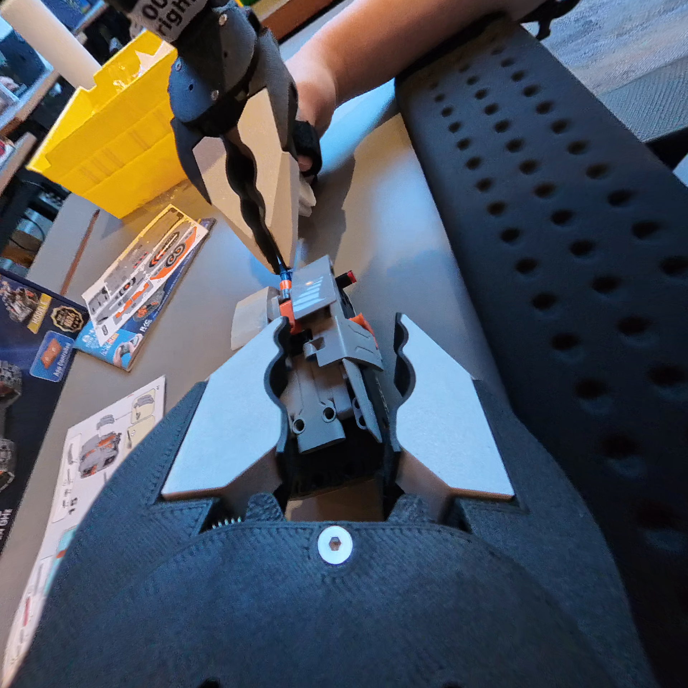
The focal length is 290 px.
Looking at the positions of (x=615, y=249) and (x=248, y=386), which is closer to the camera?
(x=248, y=386)

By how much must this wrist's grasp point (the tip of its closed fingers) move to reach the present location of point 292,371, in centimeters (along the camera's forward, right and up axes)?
(-0.2, -2.6, -2.8)

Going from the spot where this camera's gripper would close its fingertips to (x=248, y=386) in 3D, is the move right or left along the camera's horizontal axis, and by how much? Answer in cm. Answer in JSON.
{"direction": "left", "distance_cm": 2.9}

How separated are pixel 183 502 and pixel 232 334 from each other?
113 millimetres

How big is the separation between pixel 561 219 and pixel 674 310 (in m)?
0.064

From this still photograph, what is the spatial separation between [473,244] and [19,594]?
0.412 meters

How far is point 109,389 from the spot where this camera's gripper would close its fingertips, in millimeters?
268

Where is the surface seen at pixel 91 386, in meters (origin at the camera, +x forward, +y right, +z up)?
(0.296, -0.259, -0.044)

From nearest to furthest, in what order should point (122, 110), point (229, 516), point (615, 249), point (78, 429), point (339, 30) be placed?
point (229, 516) < point (615, 249) < point (339, 30) < point (78, 429) < point (122, 110)

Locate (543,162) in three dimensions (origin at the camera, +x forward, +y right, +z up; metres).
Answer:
(0.162, 0.112, 0.102)

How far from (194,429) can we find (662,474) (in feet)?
0.488

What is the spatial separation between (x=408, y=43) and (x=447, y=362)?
0.285 metres

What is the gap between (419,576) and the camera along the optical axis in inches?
1.82

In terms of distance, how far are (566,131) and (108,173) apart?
498mm

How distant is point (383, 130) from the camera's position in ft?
0.880

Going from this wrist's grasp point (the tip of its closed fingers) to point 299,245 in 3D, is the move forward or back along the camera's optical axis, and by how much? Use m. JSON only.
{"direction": "forward", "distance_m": 0.100}

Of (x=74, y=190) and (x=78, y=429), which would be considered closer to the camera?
(x=78, y=429)

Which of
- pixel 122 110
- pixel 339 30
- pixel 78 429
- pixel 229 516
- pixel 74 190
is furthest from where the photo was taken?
pixel 74 190

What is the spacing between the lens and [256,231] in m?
0.178

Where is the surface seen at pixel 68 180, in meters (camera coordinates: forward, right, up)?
(0.380, -0.363, 0.215)

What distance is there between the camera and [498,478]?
64 millimetres

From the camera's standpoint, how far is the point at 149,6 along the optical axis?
0.160 m

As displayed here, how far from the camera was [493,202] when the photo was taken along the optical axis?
0.166 m

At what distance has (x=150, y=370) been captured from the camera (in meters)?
0.267

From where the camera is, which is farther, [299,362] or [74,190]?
[74,190]

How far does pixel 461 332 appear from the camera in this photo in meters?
0.165

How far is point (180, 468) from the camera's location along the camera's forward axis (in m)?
0.067
